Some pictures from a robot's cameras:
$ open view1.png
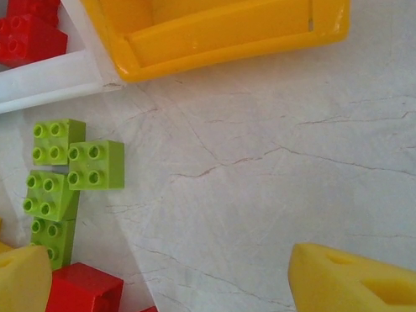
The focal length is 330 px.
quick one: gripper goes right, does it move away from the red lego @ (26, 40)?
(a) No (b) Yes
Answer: (b)
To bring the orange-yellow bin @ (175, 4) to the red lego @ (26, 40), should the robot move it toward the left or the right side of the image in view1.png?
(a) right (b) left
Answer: (b)
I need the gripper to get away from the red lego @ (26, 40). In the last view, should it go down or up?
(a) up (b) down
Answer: (b)
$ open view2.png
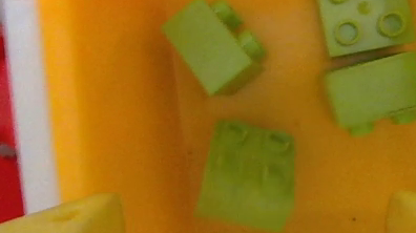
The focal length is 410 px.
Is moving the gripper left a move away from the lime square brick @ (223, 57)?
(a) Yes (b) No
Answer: (b)
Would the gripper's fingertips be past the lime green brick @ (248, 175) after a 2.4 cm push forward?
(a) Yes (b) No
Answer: (b)
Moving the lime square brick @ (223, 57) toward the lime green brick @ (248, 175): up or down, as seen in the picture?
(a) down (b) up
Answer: (a)
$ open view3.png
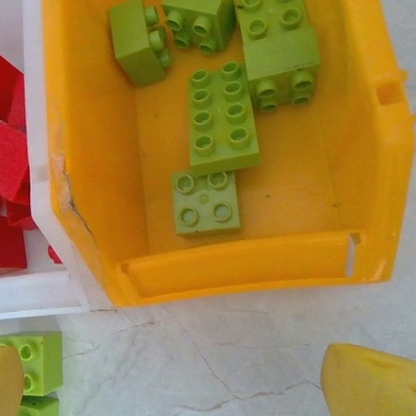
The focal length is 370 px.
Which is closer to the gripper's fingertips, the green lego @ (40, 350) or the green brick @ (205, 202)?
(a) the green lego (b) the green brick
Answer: (b)
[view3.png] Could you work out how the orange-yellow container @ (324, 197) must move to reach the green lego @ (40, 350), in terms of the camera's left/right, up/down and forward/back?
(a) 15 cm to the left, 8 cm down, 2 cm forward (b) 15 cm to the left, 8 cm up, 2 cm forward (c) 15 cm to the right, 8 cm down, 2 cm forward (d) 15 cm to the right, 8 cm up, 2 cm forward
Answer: (a)
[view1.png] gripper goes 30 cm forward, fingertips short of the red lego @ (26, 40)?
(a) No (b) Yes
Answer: (a)
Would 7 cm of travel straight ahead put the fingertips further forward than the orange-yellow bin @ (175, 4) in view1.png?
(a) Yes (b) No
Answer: (b)
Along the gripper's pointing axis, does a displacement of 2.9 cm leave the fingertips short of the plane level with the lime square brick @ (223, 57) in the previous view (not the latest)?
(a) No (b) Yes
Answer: (b)
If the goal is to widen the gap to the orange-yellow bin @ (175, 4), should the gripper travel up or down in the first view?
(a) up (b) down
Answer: (b)
